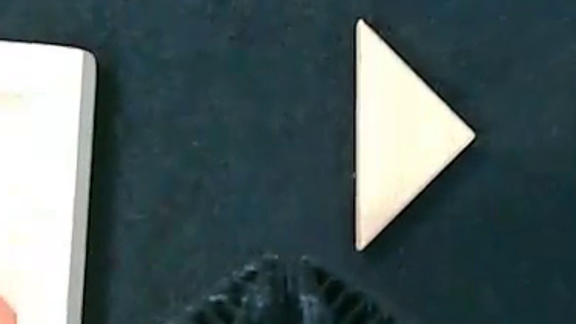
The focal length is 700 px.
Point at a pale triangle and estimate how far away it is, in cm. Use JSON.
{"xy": [400, 137], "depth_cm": 15.1}
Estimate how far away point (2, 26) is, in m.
0.155
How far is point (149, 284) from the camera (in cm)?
15.7
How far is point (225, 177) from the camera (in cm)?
15.7
